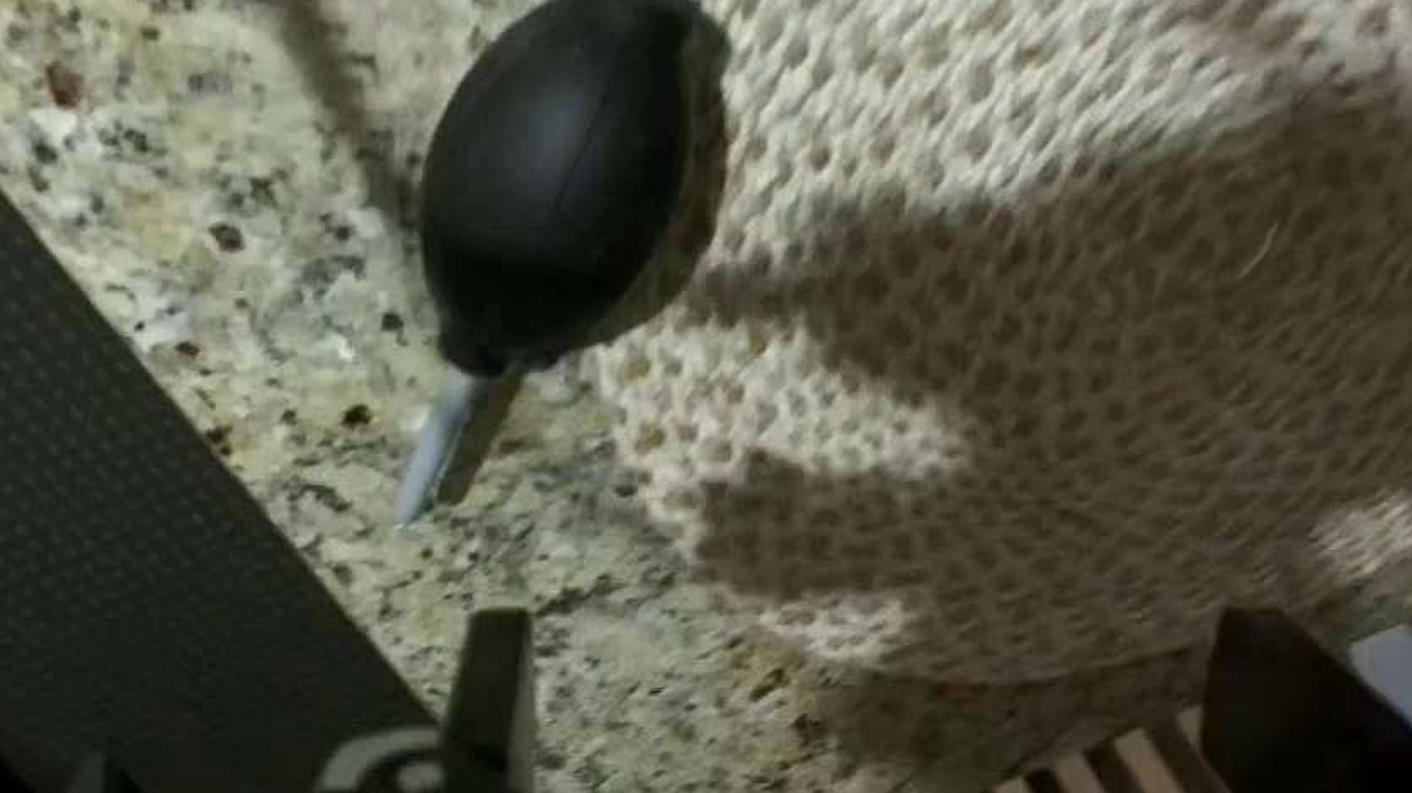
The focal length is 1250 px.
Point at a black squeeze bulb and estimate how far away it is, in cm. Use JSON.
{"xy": [558, 155], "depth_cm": 24.2}
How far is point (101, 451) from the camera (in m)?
1.44
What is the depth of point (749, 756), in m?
0.47
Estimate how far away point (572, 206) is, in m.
0.25
